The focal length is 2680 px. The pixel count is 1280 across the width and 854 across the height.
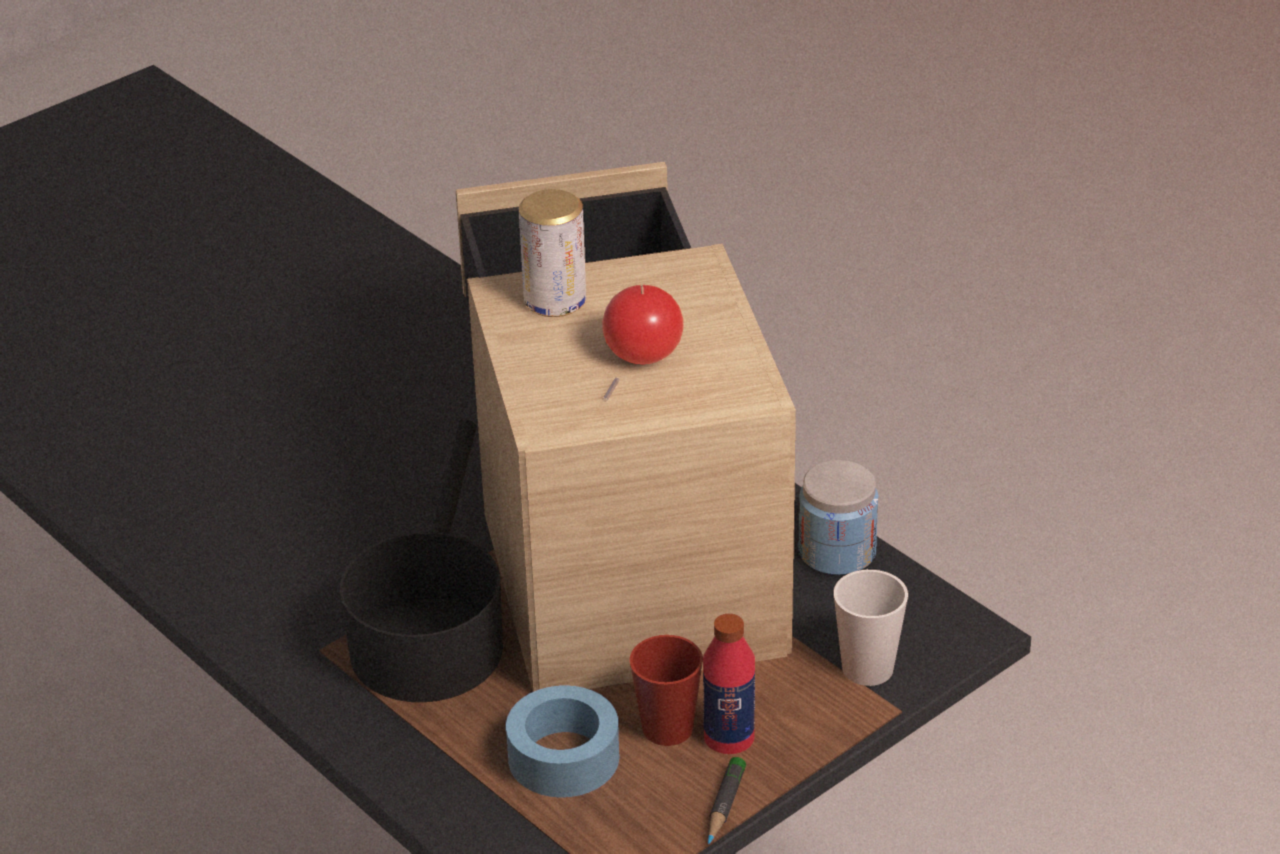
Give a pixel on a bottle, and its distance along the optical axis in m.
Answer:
(729,688), 2.693 m

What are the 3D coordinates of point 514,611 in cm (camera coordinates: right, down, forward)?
(-13.6, 20.0, 289.5)

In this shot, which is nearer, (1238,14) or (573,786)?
(573,786)

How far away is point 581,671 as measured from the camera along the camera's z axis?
2815 millimetres

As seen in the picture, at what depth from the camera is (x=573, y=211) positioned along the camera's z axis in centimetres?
274.7

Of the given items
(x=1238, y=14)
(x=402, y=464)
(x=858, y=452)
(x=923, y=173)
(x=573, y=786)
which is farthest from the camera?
(x=1238, y=14)

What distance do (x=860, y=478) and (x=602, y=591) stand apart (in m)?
0.36

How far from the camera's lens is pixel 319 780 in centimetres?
386.0

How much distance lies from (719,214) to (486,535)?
208.4cm

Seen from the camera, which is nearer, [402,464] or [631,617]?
[631,617]

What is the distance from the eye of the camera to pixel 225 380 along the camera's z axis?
3.29 metres

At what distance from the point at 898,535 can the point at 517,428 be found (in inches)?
67.28

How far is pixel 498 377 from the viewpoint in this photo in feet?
8.94

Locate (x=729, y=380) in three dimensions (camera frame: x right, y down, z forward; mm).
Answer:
(91, -47, 2714)

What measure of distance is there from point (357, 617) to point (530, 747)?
0.30 m

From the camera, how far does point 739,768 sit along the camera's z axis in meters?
2.71

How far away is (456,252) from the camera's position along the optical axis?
4.95 metres

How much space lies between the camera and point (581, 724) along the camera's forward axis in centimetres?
276.8
